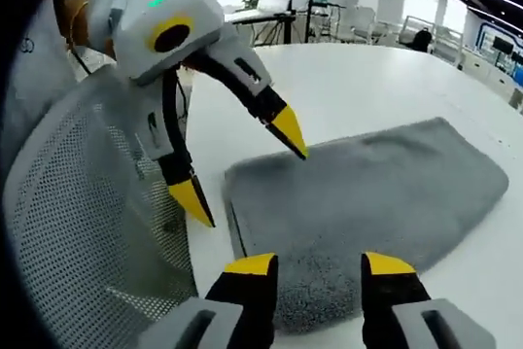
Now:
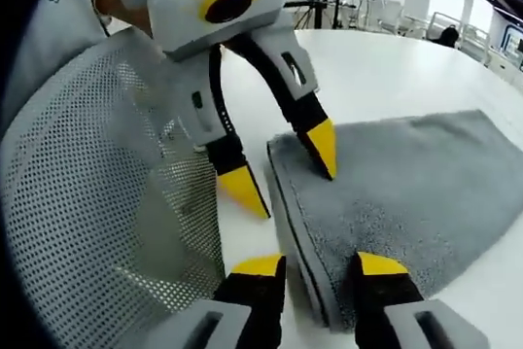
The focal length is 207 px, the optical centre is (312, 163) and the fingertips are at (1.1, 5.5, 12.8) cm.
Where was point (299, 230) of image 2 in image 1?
[249, 248]
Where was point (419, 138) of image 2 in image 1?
[372, 156]
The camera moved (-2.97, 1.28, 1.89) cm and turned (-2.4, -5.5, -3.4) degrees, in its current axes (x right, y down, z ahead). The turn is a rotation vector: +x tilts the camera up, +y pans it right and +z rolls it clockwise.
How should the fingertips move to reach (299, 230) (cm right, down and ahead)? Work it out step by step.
In image 1: (249, 248)
Lens distortion: too large to triangulate
Depth ≈ 13.3 cm
Right of the camera ≈ -0.9 cm
Down from the camera ≈ 4.5 cm
From the fingertips = (right, down, depth) - fingertips = (-0.9, 4.5, 13.3) - (1.1, 5.5, 12.8) = (-2.0, -1.0, 0.5) cm
Between the fingers? maybe
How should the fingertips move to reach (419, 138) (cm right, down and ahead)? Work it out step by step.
In image 1: (372, 156)
Lens distortion: too large to triangulate
Depth ≈ 20.9 cm
Right of the camera ≈ 12.0 cm
Down from the camera ≈ -2.8 cm
From the fingertips = (right, down, depth) - fingertips = (12.0, -2.8, 20.9) - (1.1, 5.5, 12.8) = (10.9, -8.3, 8.1) cm
Between the fingers? no
